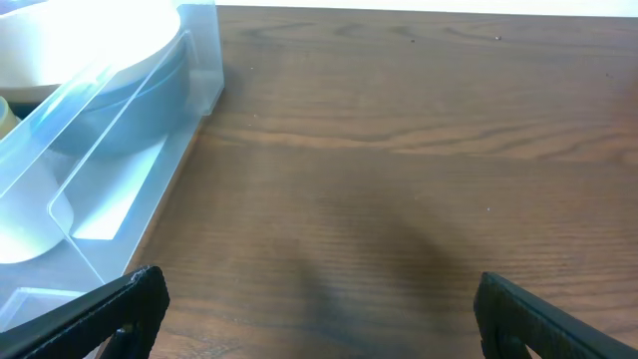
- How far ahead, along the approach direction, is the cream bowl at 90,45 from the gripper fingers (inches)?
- 11.3 in
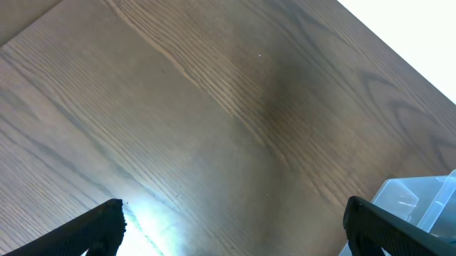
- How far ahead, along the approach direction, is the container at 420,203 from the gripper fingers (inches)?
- 7.6 in
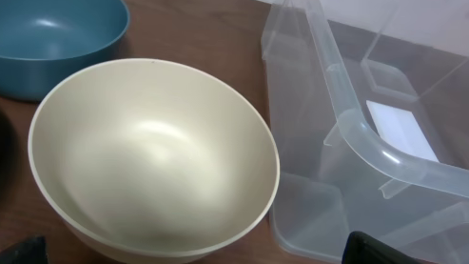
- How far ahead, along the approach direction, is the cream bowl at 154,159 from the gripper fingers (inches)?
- 6.7 in
